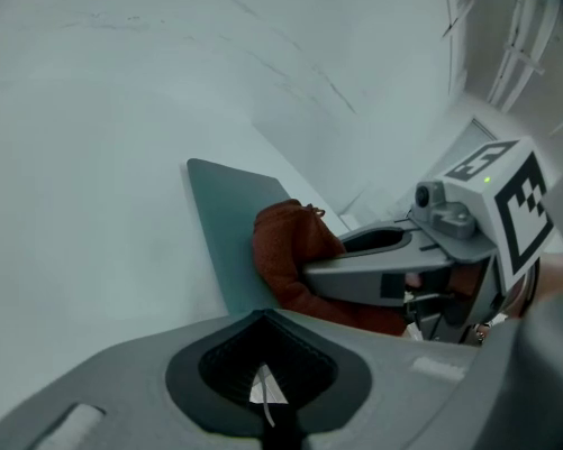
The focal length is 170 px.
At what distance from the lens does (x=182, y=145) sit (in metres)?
0.22

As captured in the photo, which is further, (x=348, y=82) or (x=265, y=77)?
(x=348, y=82)

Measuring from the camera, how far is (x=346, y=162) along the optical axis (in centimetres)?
113.4

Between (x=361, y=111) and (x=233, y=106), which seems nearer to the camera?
(x=233, y=106)

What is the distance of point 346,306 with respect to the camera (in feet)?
0.39

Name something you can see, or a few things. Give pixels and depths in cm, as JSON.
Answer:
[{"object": "notebook", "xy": [229, 223], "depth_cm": 15.9}]

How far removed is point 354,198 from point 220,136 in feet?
5.63

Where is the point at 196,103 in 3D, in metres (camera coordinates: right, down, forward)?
(-0.246, -0.362, 0.402)

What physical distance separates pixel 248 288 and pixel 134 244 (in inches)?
3.84

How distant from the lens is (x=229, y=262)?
13.8cm

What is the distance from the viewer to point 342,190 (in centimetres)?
145.4

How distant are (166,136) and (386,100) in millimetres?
1189

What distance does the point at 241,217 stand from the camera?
17.5 centimetres

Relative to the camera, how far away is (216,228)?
0.480 feet

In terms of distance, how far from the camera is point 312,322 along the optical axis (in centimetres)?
8.1

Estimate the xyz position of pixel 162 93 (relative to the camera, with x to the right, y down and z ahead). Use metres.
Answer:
(-0.313, -0.359, 0.326)

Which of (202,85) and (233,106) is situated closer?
(202,85)

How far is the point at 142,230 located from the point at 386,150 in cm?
171.9
